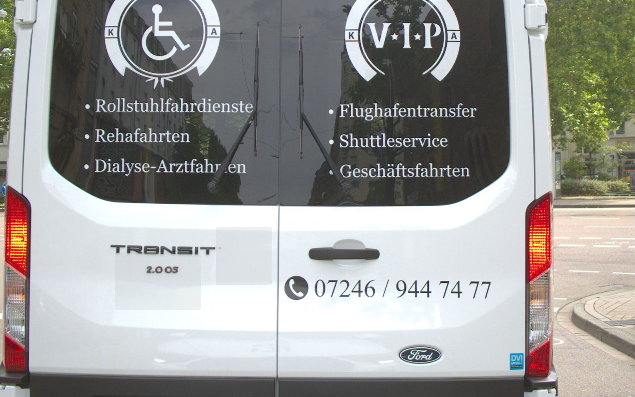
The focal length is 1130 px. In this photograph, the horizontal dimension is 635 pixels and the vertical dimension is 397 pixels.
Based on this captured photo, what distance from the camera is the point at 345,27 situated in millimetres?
3813

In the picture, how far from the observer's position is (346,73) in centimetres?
386

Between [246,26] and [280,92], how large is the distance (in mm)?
253

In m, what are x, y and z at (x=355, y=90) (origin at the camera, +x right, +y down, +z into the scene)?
(0.14, -0.35, 3.84)

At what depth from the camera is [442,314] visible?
12.2ft

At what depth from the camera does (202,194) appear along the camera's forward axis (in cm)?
381

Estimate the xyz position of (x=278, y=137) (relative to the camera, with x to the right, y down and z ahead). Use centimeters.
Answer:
(-12, -19, 378)

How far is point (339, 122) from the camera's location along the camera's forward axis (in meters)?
3.67

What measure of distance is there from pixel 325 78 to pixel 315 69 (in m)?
0.05

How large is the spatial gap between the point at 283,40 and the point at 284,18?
0.07m

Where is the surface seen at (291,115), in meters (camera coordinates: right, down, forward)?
(-0.08, -0.26, 3.81)

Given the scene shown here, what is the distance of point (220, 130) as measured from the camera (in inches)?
149

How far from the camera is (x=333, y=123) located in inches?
148

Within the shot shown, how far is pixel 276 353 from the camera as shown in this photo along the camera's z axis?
3.75m

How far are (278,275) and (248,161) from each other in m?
0.40

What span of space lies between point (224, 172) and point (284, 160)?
0.68ft

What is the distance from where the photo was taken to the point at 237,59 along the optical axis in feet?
12.6

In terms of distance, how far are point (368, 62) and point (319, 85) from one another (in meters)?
0.30
